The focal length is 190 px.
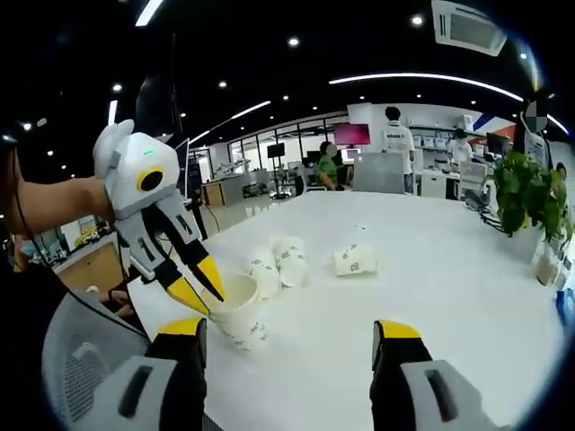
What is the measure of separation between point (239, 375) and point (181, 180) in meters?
0.689

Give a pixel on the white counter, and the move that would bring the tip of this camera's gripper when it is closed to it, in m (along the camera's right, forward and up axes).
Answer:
(431,269), offset (0.297, 0.190, -0.028)

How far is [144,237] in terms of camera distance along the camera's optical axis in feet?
0.478

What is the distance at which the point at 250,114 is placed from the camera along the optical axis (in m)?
4.788

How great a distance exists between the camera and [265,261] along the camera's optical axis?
348mm

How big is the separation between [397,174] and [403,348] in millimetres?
1603

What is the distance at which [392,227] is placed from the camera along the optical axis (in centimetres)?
55.0

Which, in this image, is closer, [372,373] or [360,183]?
[372,373]

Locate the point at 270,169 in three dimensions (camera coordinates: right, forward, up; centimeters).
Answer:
(-51.5, 524.3, 178.3)

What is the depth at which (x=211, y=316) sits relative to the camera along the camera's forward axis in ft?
0.590

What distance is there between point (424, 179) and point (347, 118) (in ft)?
11.374

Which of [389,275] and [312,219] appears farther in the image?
[312,219]

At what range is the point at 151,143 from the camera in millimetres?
118

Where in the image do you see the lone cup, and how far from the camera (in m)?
(353,259), 0.337 m

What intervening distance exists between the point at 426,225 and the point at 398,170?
1.022 meters

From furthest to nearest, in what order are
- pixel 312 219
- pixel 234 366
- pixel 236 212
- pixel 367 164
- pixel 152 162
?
1. pixel 236 212
2. pixel 367 164
3. pixel 312 219
4. pixel 234 366
5. pixel 152 162

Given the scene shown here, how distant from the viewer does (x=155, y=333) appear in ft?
0.818

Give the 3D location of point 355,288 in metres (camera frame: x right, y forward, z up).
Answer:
(0.123, 0.324, -0.107)

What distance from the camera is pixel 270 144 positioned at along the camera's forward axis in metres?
5.234
